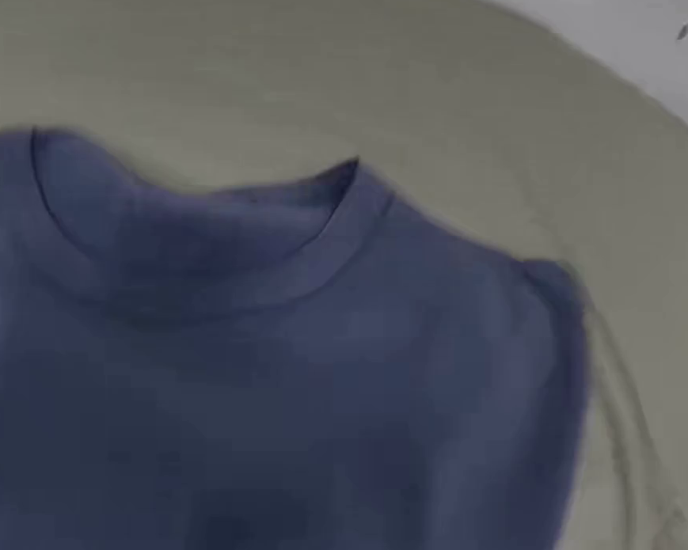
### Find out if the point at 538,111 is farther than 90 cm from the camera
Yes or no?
No

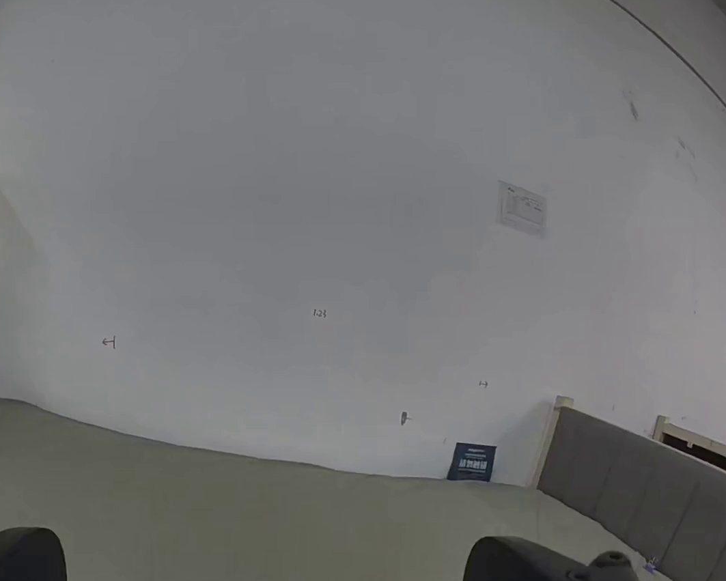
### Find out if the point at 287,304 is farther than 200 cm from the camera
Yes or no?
No

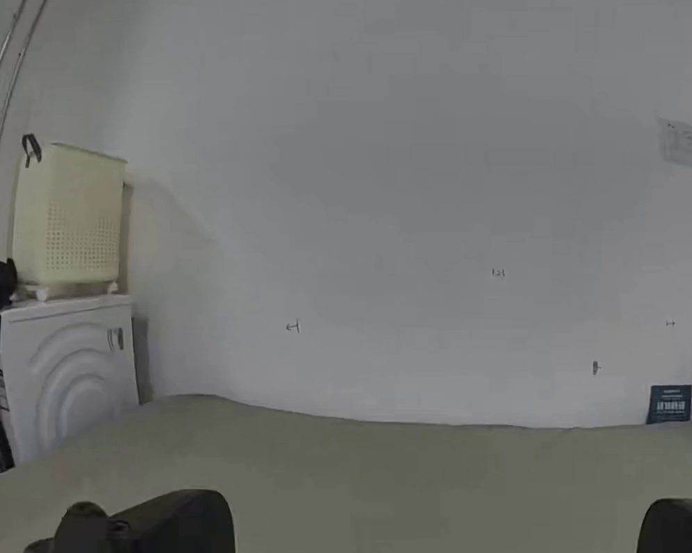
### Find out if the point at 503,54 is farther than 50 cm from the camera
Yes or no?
Yes

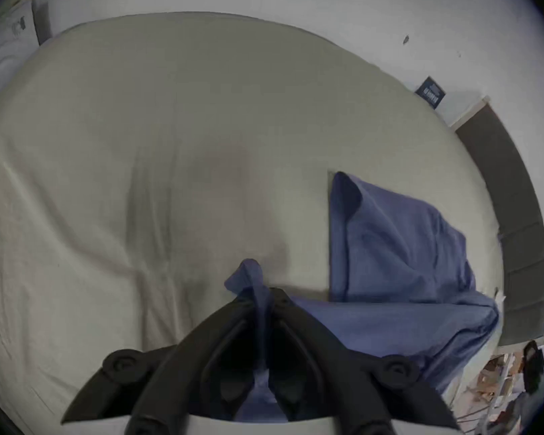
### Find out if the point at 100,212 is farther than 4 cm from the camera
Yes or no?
Yes

